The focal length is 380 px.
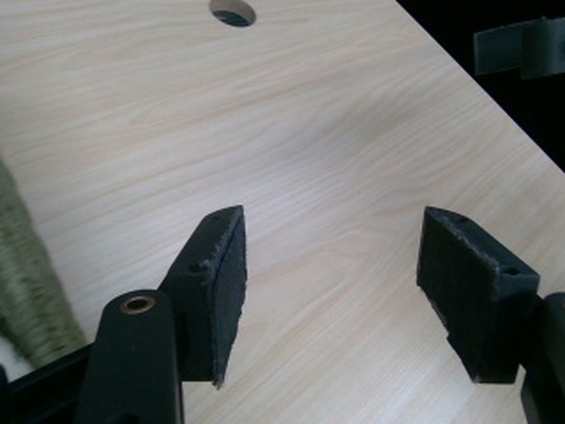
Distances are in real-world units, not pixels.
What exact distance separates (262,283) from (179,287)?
202mm

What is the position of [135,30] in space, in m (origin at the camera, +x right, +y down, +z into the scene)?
(-0.132, -0.163, 0.349)

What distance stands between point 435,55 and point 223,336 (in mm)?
504

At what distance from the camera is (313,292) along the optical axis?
0.911 ft

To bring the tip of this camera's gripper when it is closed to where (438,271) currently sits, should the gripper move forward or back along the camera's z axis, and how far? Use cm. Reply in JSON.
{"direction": "back", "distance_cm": 2.4}

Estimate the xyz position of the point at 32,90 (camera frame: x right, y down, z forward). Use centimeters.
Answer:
(-18.5, -9.0, 29.2)

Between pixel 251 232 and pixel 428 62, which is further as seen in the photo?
pixel 428 62

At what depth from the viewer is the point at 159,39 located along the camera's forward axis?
353mm

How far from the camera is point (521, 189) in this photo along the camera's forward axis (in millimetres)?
404

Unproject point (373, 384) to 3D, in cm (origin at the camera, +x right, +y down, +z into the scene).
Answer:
(6.2, 11.8, 25.8)

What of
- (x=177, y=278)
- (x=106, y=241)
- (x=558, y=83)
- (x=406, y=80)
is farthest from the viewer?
(x=558, y=83)

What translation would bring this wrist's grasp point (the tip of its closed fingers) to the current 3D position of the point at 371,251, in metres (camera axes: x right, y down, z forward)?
(0.058, 0.025, 0.196)

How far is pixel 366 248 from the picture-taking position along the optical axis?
1.015 feet

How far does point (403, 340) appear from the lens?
28.0 centimetres

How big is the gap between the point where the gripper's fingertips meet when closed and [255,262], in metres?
0.169

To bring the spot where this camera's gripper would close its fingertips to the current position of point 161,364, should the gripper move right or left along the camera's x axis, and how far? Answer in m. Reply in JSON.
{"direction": "left", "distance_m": 0.032}

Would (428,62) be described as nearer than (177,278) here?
No

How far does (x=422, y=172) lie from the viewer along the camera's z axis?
1.217 ft

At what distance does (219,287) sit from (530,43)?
185 mm

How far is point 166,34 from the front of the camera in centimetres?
35.9

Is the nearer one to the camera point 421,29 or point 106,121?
point 106,121

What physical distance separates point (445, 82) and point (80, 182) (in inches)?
16.21

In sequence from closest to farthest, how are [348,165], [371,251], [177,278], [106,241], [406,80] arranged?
[177,278], [106,241], [371,251], [348,165], [406,80]

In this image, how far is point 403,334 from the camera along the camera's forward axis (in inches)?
11.10

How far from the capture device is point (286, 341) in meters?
0.255

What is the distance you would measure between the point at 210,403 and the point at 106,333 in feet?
0.622

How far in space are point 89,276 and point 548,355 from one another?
0.243m
